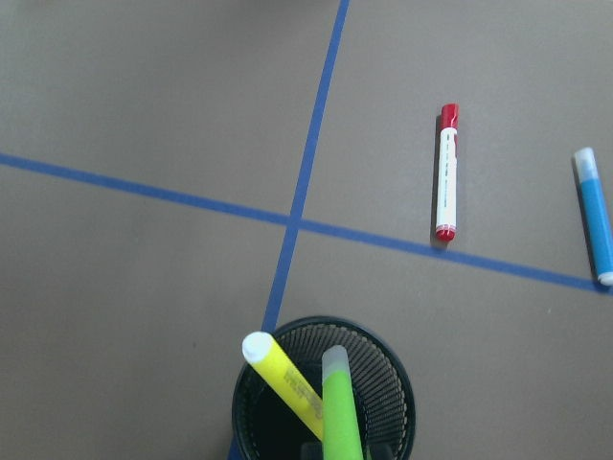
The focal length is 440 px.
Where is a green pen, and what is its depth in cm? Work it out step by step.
Position in the image: (341, 431)
Opposite edges: (322, 406), (354, 401)
Size in pixels = sqrt((354 - 322)^2 + (406 - 401)^2) = 32 px
True size ≈ 1.4 cm
Distance = focal length * true size / size in pixels = 440 * 1.4 / 32 = 19.2 cm
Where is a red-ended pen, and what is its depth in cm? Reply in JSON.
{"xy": [447, 160], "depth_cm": 39.7}
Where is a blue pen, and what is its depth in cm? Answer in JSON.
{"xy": [595, 206], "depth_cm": 38.8}
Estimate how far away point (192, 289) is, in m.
0.337
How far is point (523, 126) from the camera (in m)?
0.440
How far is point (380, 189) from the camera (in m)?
0.393
